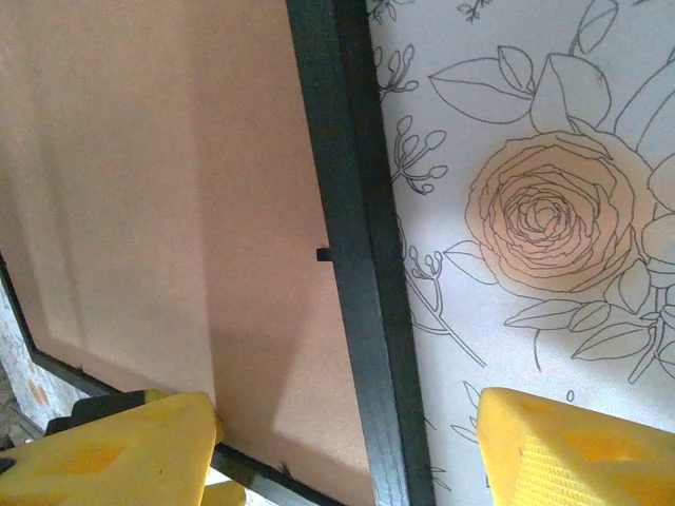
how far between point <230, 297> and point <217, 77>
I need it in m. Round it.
~0.09 m

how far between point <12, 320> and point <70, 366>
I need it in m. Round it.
~0.20 m

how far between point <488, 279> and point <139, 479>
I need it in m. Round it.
~0.09 m

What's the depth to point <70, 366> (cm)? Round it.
Somewhere near 36 cm.

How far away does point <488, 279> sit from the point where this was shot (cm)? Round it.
That's 11 cm.

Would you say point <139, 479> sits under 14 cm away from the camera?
Yep

